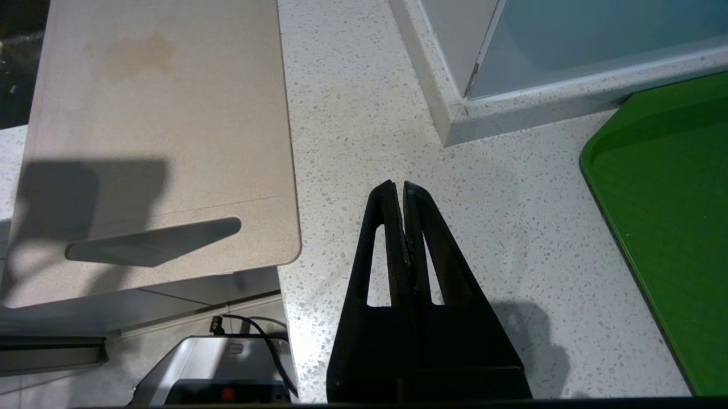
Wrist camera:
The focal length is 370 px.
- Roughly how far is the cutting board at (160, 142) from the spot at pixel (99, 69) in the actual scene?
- 12.4 cm
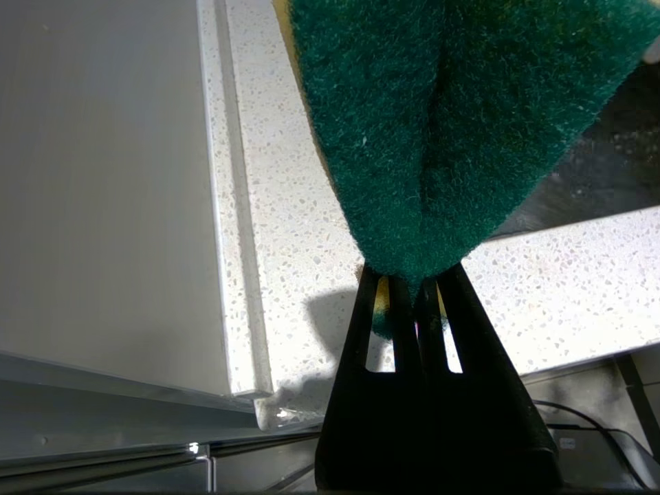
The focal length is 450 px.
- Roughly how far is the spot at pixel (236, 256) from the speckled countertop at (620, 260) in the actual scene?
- 28.2 cm
